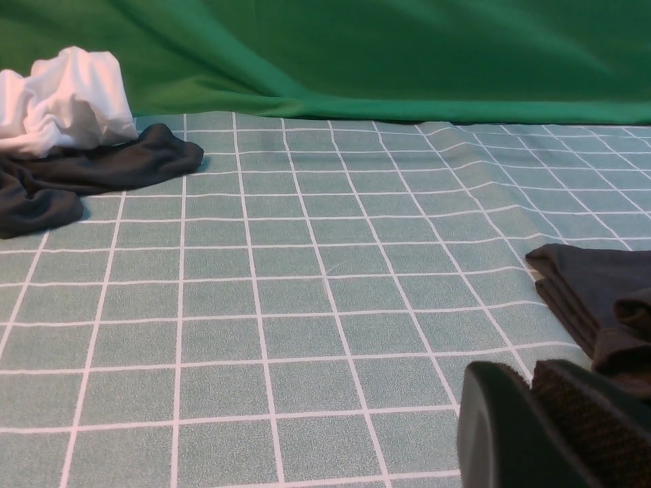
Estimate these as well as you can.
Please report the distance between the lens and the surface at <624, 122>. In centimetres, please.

Its depth is about 70.3 cm.

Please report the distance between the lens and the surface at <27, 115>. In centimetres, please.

Its depth is about 45.2 cm.

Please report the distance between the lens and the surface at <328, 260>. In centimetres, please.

Its depth is about 42.7 cm.

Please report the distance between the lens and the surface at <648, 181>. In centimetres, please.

Its depth is about 58.7 cm.

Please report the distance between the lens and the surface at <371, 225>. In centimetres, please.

Its depth is about 47.2 cm.

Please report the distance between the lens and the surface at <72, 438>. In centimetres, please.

Its depth is about 27.9 cm.

